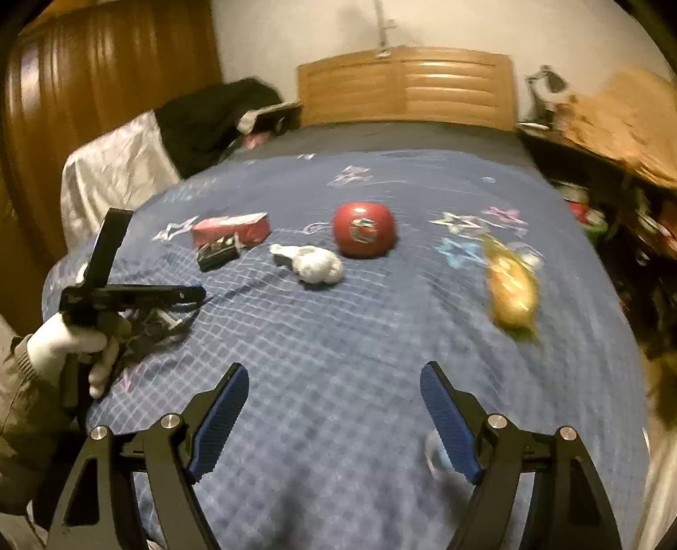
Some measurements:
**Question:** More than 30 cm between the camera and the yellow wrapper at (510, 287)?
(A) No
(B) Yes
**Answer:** (A) No

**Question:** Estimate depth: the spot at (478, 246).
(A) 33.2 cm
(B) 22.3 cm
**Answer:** (A) 33.2 cm

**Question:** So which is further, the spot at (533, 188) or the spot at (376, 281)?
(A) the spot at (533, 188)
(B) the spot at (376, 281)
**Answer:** (A) the spot at (533, 188)

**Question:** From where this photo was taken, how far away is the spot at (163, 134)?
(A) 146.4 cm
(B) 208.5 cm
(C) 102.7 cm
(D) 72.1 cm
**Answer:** (A) 146.4 cm

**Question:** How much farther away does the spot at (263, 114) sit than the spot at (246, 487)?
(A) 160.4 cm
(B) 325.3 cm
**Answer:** (A) 160.4 cm

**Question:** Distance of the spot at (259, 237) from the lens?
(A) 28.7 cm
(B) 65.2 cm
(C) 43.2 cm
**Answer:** (C) 43.2 cm

